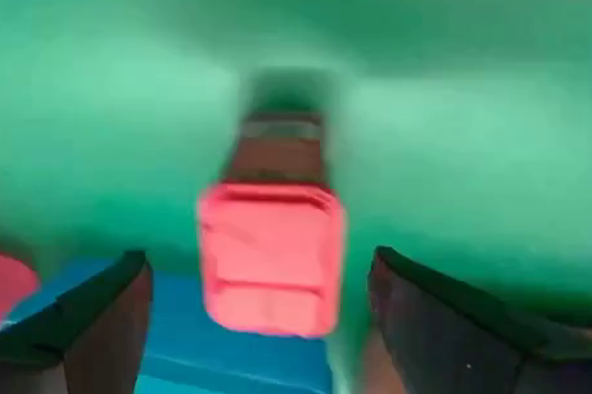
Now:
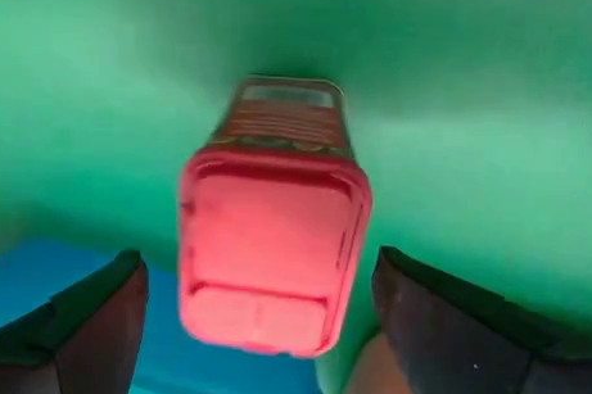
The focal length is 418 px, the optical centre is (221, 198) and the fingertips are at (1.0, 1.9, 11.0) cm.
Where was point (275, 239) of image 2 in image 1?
[276, 242]
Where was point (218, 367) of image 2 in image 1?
[241, 351]
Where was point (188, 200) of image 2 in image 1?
[206, 221]
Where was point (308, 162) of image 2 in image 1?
[294, 187]
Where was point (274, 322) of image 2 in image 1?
[281, 310]
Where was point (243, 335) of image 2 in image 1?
[259, 322]
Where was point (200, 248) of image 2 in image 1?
[219, 256]
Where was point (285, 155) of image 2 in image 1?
[276, 183]
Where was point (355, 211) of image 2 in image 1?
[331, 222]
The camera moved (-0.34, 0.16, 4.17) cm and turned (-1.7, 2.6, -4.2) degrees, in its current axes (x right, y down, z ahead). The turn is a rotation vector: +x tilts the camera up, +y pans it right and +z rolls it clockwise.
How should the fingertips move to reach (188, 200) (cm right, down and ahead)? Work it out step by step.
Same point in image 1: (206, 221)
Lens distortion: small
Corrected for the turn = (206, 221) rotated by (1.7, -2.6, 4.2) degrees = (186, 207)
Shift in y = 207 - 200 = 7 px, too small to triangulate
Depth ≈ 11.0 cm
Right of the camera = (x - centre x) × depth / focal length = (188 - 221) × 11.0 / 418 = -0.9 cm
Down from the camera = (y - centre y) × depth / focal length = (200 - 198) × 11.0 / 418 = 0.1 cm
From the fingertips = (right, down, depth) - fingertips = (-0.9, 0.1, 11.0) - (1.0, 1.9, 11.0) = (-1.9, -1.8, 0.0) cm
Would the fingertips close on that exact spot? maybe
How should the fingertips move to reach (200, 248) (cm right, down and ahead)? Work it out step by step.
Same point in image 1: (219, 256)
Lens distortion: small
Corrected for the turn = (219, 256) rotated by (1.7, -2.6, 4.2) degrees = (196, 242)
Shift in y = 242 - 248 = -6 px, too small to triangulate
Depth ≈ 11.6 cm
Right of the camera = (x - centre x) × depth / focal length = (200 - 221) × 11.6 / 418 = -0.6 cm
Down from the camera = (y - centre y) × depth / focal length = (248 - 198) × 11.6 / 418 = 1.4 cm
From the fingertips = (right, down, depth) - fingertips = (-0.6, 1.4, 11.6) - (1.0, 1.9, 11.0) = (-1.6, -0.5, 0.6) cm
Would the fingertips close on that exact spot? maybe
